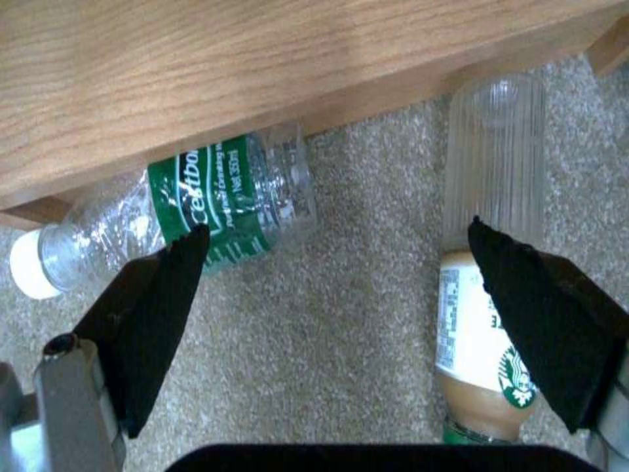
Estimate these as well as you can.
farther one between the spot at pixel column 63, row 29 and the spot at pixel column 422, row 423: the spot at pixel column 422, row 423
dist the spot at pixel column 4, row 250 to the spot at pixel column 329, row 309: 24.1 cm
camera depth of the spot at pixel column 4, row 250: 23.4 cm
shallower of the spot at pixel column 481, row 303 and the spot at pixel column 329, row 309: the spot at pixel column 481, row 303
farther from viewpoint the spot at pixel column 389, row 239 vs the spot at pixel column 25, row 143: the spot at pixel column 389, row 239
